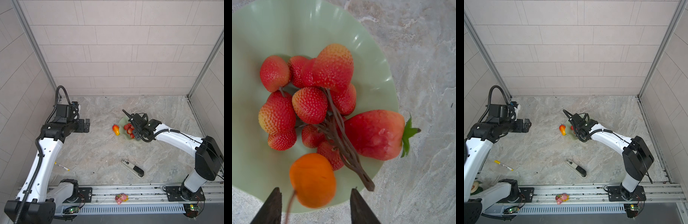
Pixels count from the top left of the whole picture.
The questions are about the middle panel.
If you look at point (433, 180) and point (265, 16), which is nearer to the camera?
point (265, 16)

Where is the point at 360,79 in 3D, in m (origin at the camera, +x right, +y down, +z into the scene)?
(0.023, -0.046, 0.210)

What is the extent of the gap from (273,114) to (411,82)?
0.276m

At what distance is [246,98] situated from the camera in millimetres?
140

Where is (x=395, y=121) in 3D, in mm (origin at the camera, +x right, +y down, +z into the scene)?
(58, 11, 167)

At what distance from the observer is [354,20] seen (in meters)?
0.175

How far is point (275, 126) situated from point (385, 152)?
0.431 feet

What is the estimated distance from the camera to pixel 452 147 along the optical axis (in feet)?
1.117

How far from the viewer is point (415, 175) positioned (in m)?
0.291

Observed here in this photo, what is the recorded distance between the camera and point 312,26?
167 millimetres

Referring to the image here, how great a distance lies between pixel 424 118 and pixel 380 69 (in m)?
0.173

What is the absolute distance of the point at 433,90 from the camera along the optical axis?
1.061ft

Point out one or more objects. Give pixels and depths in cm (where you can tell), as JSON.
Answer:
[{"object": "big strawberry", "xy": [374, 134], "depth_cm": 16.5}, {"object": "pale green fruit bowl", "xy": [235, 102], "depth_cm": 12.7}, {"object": "small orange", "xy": [313, 179]}]

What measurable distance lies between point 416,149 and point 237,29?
0.344m

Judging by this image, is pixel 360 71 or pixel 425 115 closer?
pixel 360 71

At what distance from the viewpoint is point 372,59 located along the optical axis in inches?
7.70

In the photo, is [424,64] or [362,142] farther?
[424,64]

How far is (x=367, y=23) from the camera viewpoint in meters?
0.258
